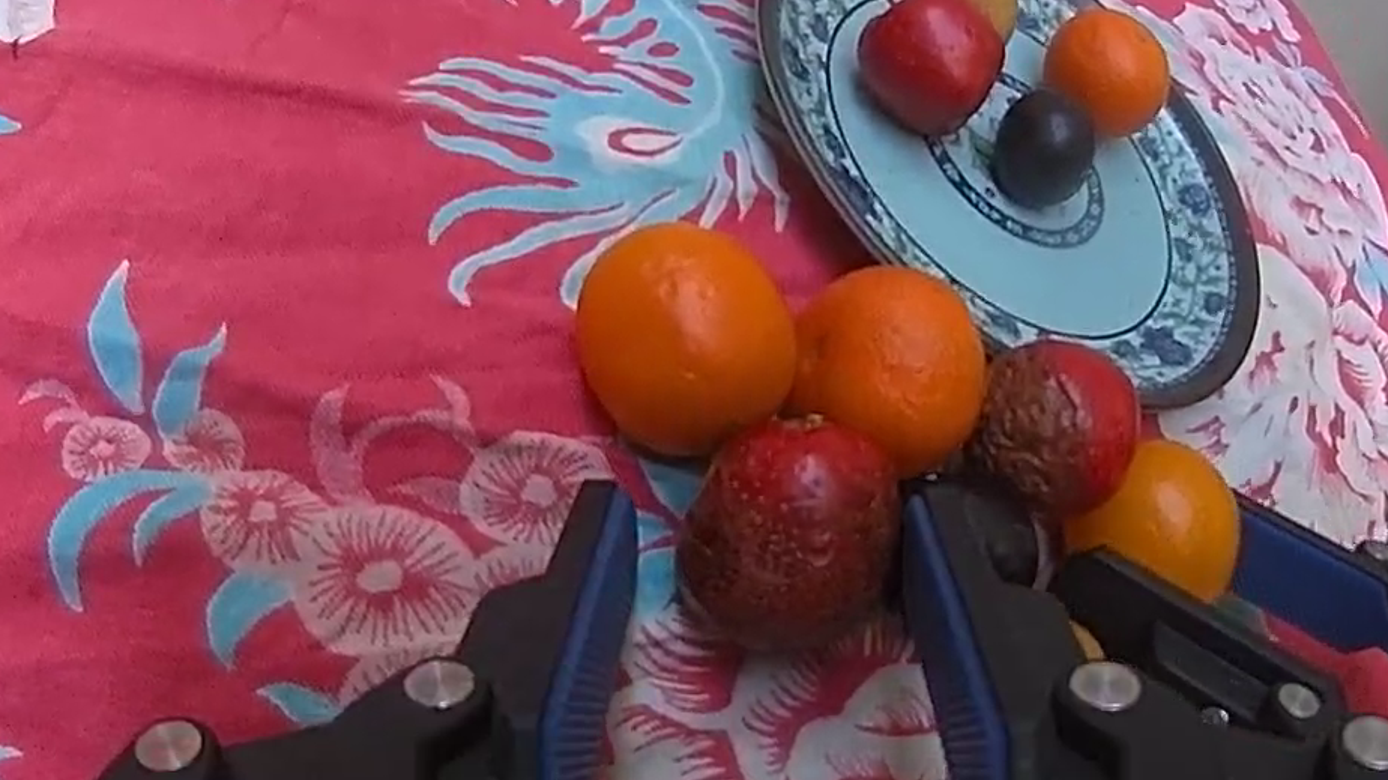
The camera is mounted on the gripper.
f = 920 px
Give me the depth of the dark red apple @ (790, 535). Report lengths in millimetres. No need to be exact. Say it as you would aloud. One hundred thirteen millimetres.
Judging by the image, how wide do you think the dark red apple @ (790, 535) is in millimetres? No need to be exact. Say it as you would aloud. Twenty-nine millimetres.
